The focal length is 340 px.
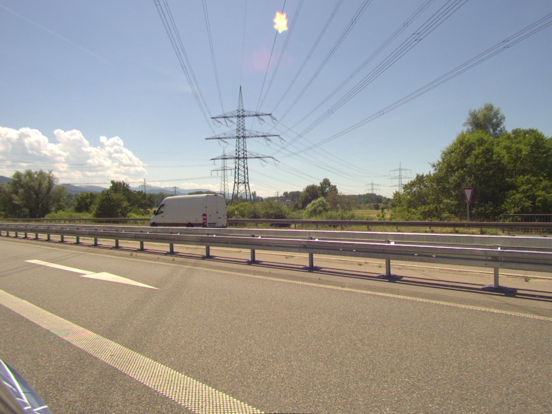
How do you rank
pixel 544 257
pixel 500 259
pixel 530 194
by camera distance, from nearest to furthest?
pixel 544 257 → pixel 500 259 → pixel 530 194

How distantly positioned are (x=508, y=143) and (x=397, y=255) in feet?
122

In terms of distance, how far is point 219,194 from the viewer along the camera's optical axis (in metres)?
21.1

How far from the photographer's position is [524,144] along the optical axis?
1389 inches

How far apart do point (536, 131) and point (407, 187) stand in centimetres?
1349

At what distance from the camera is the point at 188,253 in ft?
39.7

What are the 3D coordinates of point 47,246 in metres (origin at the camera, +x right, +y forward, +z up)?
(-10.77, 16.55, -1.83)

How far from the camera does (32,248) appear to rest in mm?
15829

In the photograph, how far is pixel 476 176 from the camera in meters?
33.5

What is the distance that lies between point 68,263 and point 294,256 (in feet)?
22.1

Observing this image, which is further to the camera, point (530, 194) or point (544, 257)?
point (530, 194)

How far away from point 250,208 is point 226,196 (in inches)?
71.6

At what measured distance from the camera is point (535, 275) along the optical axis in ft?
22.5

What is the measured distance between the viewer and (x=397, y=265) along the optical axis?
8550mm

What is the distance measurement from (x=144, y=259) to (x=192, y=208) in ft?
38.3

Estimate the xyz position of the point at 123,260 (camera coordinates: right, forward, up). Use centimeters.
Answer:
(-469, 1076, -161)

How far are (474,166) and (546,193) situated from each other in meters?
6.61

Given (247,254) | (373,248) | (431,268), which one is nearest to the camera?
(373,248)

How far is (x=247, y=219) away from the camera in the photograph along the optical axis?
21.2 meters

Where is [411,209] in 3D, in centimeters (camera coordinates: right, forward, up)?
(1490, 3752, -32)

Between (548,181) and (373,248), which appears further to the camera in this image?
(548,181)

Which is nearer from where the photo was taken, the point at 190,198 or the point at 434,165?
the point at 190,198

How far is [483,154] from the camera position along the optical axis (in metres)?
33.9
